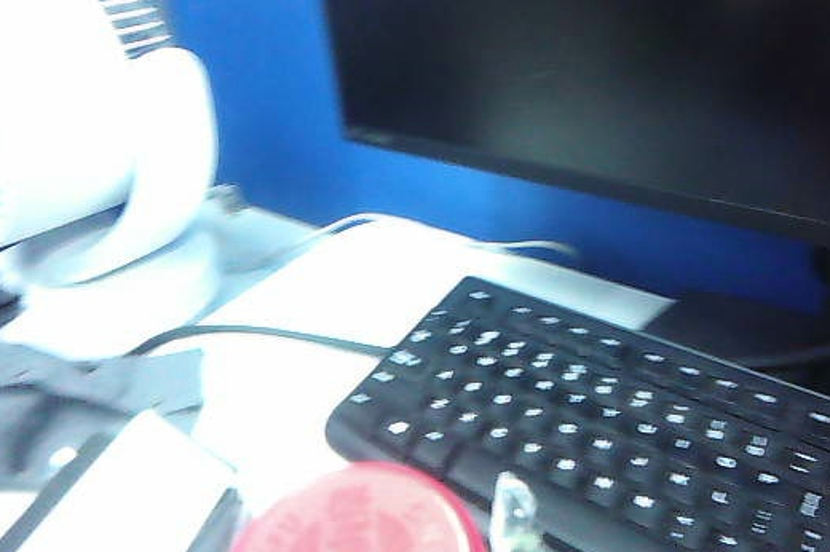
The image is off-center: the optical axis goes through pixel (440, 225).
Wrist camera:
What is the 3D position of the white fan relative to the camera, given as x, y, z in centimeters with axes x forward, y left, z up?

(45.5, 24.3, 7.7)

